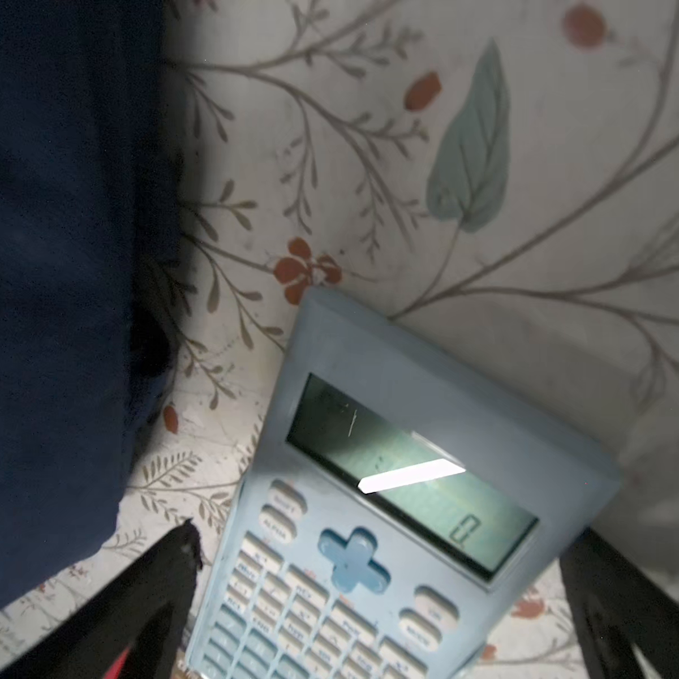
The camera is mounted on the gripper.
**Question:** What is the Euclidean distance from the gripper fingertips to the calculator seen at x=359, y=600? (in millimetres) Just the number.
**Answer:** 24

